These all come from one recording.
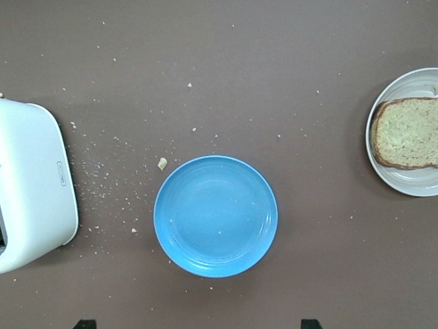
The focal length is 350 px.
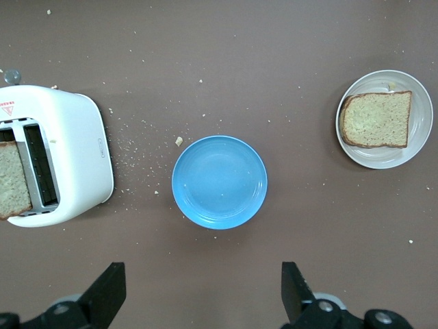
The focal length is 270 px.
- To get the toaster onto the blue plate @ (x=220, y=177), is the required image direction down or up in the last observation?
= down
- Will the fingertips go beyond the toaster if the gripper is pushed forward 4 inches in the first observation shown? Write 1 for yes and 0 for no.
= 0
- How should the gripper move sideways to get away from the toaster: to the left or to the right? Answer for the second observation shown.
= right
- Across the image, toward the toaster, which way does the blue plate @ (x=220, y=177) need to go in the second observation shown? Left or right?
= left
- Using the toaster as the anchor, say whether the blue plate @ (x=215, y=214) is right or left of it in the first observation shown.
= right
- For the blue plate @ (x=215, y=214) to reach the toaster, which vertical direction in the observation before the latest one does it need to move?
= up
